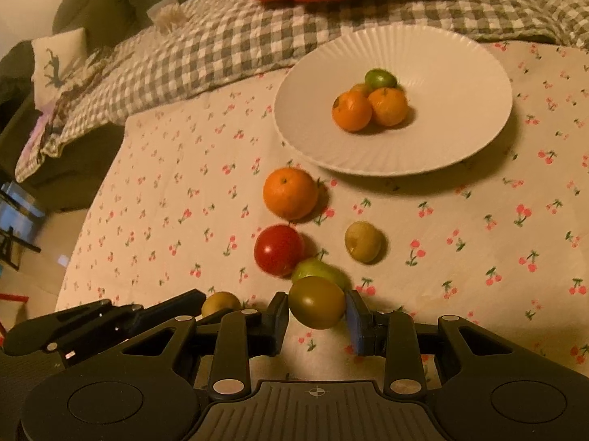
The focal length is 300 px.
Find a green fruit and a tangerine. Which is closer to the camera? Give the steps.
Green fruit: pixel (377, 78), depth ≈ 26.1 cm
Tangerine: pixel (291, 193), depth ≈ 22.3 cm
Comparison: 22.3 < 26.1
Closer to the camera: tangerine
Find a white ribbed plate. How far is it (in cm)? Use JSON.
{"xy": [458, 87], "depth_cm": 23.9}
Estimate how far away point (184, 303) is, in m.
0.183
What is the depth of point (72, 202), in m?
0.959
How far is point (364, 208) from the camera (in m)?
0.231
